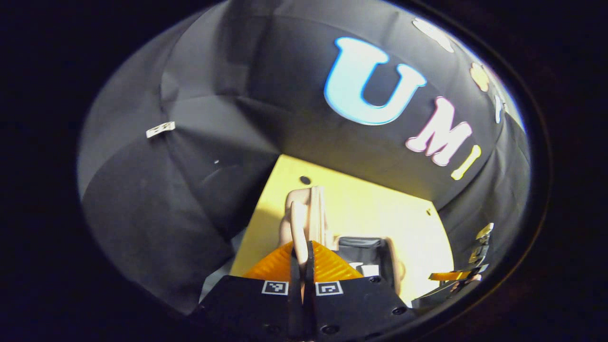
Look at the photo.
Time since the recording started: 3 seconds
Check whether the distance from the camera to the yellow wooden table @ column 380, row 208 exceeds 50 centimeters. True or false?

True.

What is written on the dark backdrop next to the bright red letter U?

The U is light blue, not red; M and I follow it.

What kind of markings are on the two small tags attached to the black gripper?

They have black-and-white square marker patterns, like fiducial codes.

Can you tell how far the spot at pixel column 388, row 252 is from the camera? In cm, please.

Around 39.2 centimeters.

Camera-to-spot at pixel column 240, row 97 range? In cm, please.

Around 43.5 centimeters.

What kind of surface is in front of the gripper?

A pale yellow tabletop

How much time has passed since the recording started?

3 seconds

